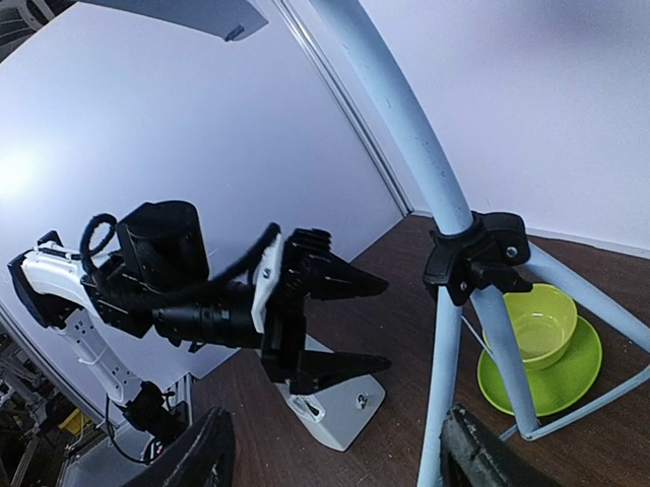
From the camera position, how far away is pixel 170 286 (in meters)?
0.241

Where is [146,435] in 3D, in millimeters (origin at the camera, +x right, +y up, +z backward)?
(-420, -446, -626)

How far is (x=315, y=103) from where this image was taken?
808 millimetres

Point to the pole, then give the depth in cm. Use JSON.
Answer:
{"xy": [406, 132], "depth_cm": 14.3}

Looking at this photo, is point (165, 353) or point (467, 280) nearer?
point (467, 280)

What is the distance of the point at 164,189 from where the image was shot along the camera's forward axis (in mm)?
702

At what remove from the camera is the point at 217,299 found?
26.8 cm

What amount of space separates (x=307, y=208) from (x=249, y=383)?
431 mm

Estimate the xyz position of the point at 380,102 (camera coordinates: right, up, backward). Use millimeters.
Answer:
(21, 59, -139)

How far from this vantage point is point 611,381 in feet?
0.844

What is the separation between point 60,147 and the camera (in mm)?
584

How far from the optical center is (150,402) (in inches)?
20.90

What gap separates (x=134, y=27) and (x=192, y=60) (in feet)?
0.565

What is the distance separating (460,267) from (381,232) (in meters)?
0.784

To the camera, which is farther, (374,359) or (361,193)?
(361,193)

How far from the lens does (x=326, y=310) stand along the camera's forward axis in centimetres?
71.0

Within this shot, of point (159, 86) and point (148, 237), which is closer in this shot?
point (148, 237)

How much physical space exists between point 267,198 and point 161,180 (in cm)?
25.1
